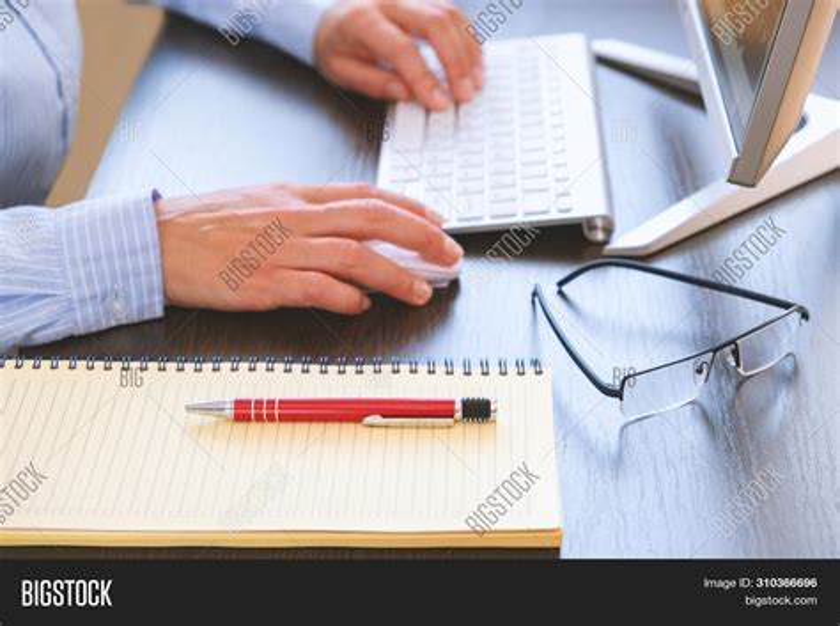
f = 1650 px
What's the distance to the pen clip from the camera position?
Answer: 81 centimetres
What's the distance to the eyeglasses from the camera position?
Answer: 84 centimetres
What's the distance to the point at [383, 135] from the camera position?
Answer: 103 centimetres
